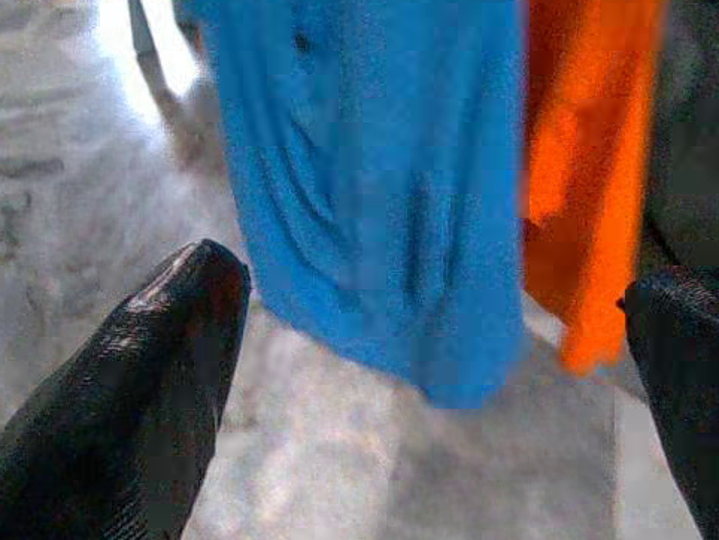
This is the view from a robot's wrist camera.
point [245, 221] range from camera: 0.82 m
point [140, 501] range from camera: 0.07 m
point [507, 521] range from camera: 0.81 m
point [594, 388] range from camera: 0.94 m
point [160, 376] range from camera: 0.07 m
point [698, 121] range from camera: 0.93 m
